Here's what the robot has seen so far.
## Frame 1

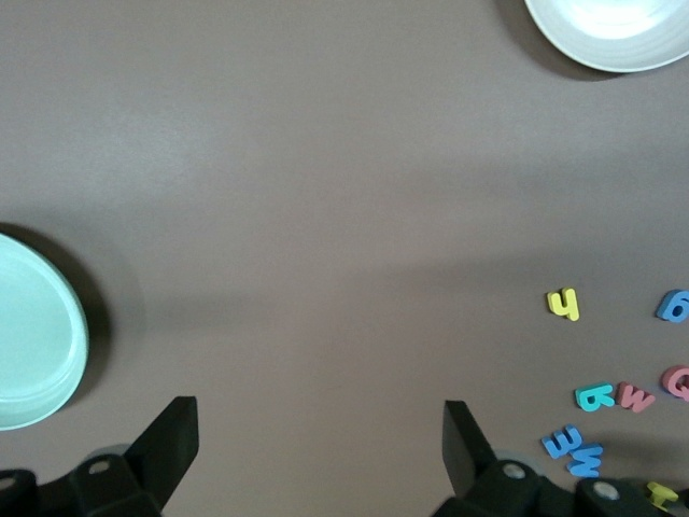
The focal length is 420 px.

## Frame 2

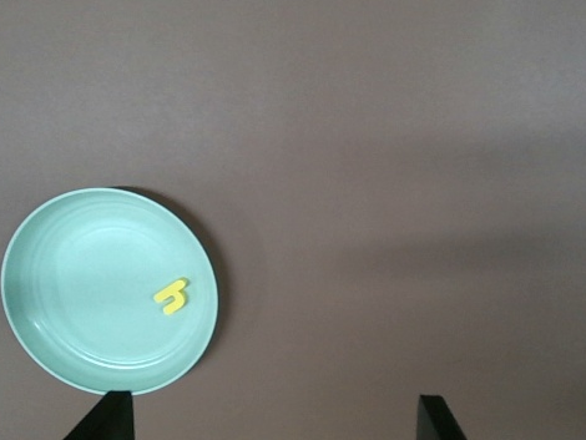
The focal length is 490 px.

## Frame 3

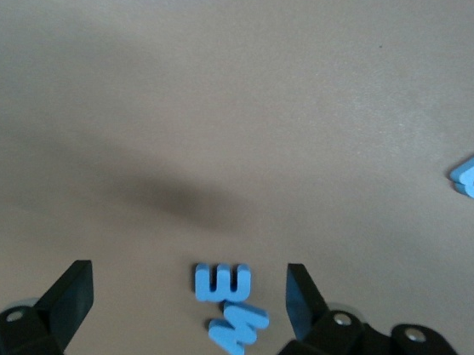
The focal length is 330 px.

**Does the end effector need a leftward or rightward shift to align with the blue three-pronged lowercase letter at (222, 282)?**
right

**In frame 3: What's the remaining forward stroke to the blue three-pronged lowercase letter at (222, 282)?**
5.2 centimetres

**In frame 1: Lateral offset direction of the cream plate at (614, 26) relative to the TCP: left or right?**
right

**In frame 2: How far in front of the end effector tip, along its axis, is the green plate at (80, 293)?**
29.7 centimetres

